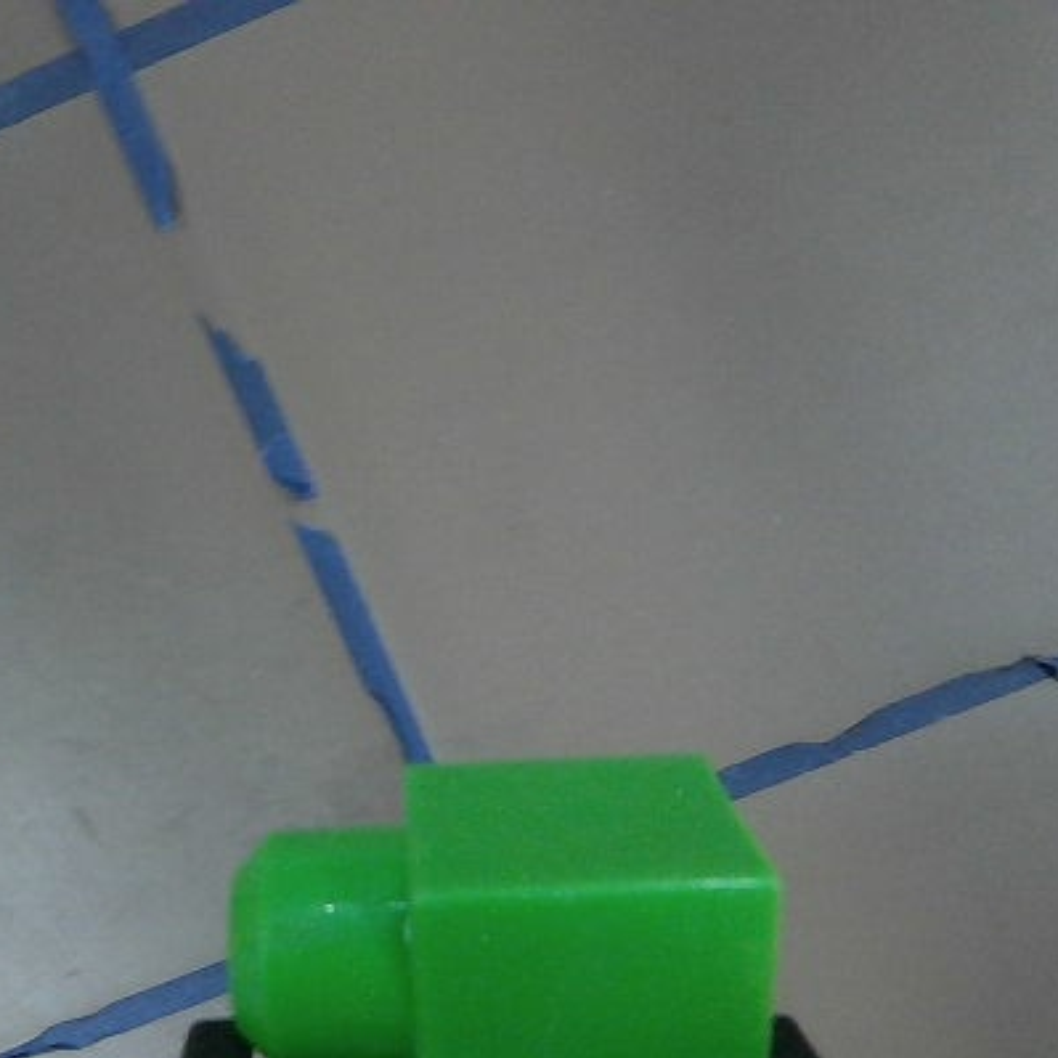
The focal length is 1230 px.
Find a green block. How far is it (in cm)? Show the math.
Pixel: (505, 995)
Endpoints: (237, 1015), (770, 1015)
Span in the image = 770 - 237 = 533 px
True span ≈ 5.8 cm
Depth = focal length * true span / span in the image = 1230 * 5.8 / 533 = 13.4 cm
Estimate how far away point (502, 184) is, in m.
0.317
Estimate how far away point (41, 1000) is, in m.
0.359
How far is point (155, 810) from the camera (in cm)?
34.8
